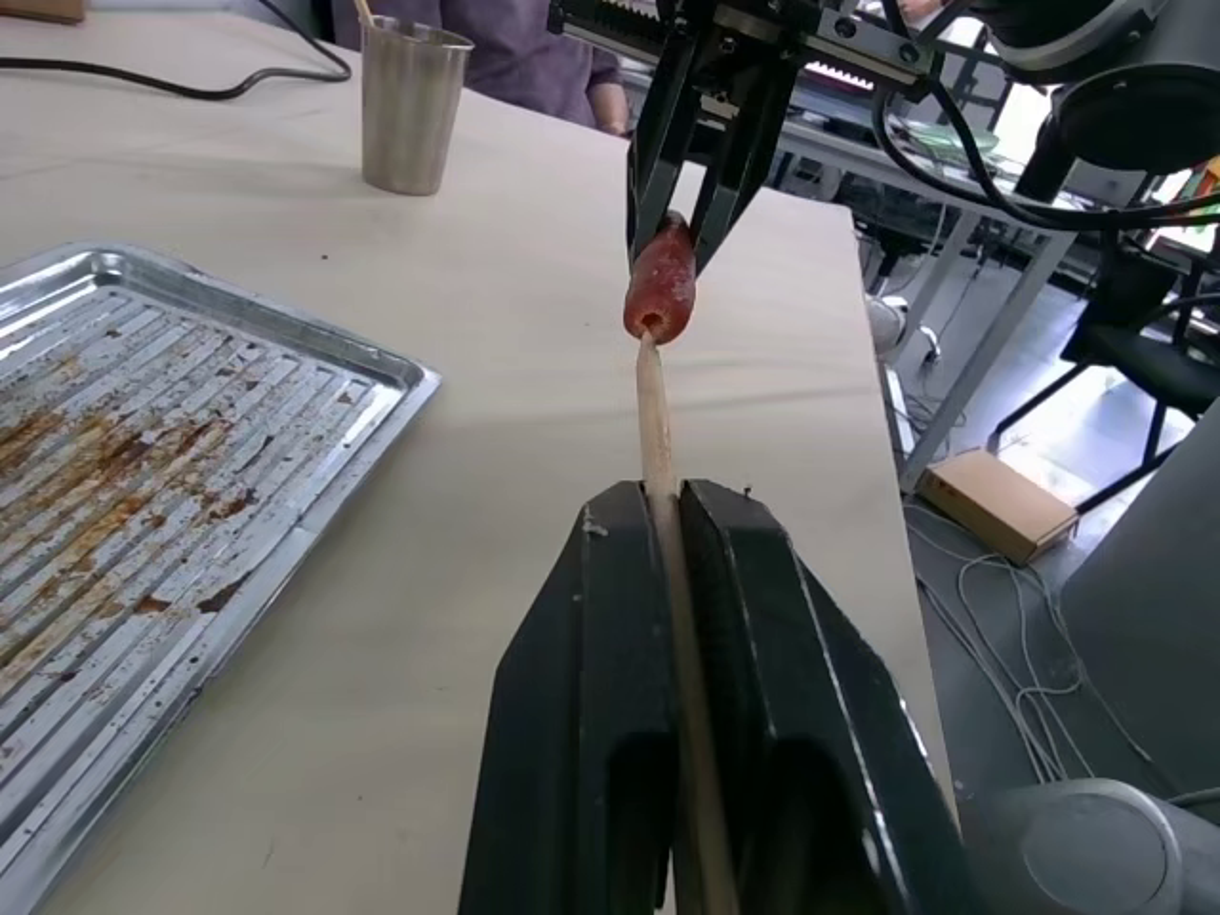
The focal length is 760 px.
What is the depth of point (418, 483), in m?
0.23
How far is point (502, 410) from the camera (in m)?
0.28
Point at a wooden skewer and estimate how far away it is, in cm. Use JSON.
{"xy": [706, 837], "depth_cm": 6.4}
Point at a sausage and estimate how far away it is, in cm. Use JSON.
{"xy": [658, 305], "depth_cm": 16.0}
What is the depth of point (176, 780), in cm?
14.2
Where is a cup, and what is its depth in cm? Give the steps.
Pixel: (412, 61)
Opposite edges: (363, 97), (454, 119)
Size in pixels = sqrt((454 - 363)**2 + (119 - 97)**2) = 94 px
Real size ~ 5.0 cm
Depth = focal length * real size / size in pixels = 760 * 5.0 / 94 = 40.4 cm
